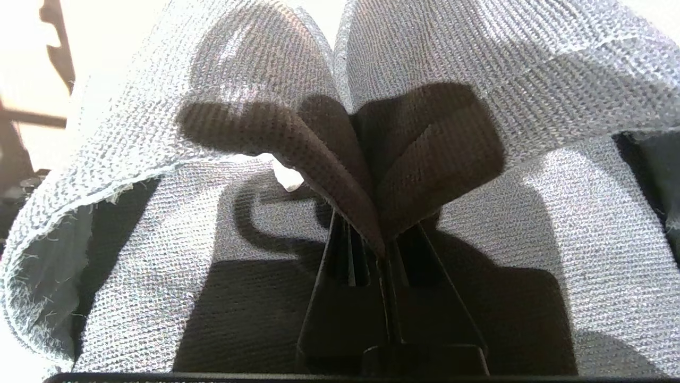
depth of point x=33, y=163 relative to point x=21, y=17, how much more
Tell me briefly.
By about 0.066 metres.
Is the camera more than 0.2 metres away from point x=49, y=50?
yes
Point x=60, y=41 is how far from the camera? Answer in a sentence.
The camera is 0.382 metres from point x=60, y=41.
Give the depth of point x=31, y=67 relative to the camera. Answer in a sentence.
That's 0.394 metres.
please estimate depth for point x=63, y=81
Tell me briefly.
0.399 metres, roughly.
